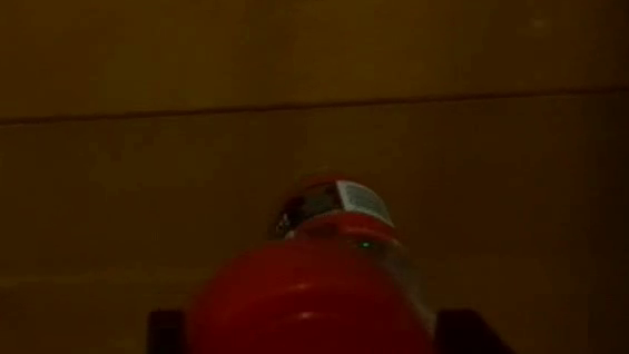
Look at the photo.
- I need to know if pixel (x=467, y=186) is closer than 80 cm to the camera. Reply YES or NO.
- YES
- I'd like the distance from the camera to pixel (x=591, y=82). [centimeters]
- 35.8 cm
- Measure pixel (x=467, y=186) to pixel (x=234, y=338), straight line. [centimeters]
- 21.9 cm
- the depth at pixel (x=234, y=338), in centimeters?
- 16.8 cm
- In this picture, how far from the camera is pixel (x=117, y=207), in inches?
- 14.2 in
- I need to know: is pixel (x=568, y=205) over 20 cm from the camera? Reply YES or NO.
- YES
